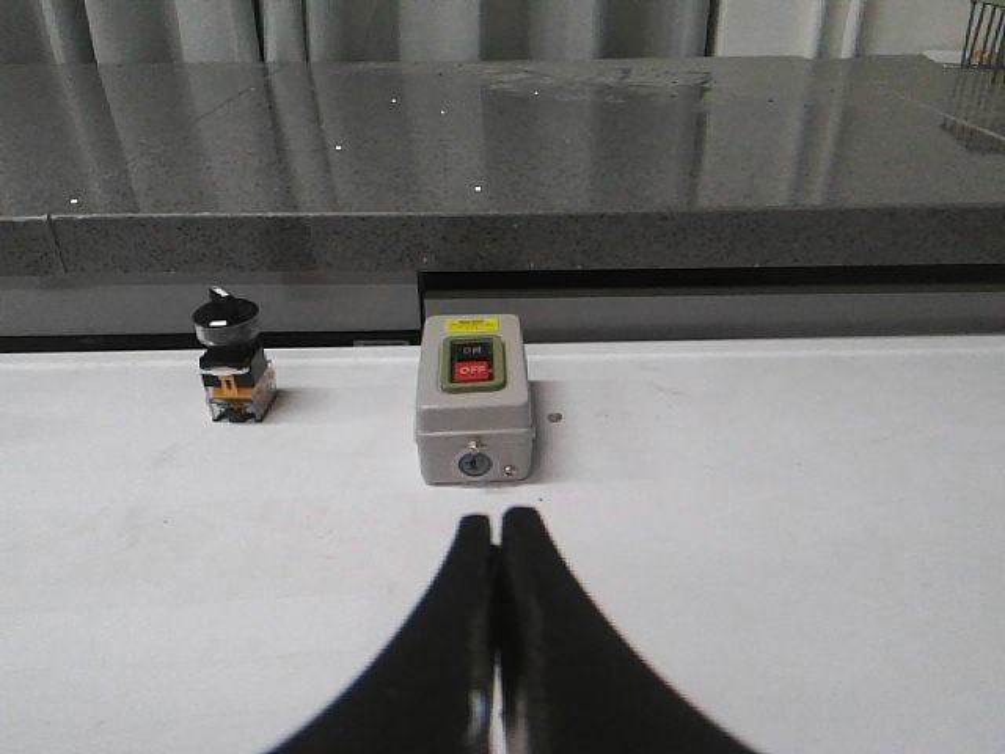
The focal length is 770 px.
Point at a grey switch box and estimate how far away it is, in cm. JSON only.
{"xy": [476, 432], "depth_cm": 37.6}
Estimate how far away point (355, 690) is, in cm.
6.9
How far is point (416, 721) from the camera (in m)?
0.064
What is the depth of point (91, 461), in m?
0.417
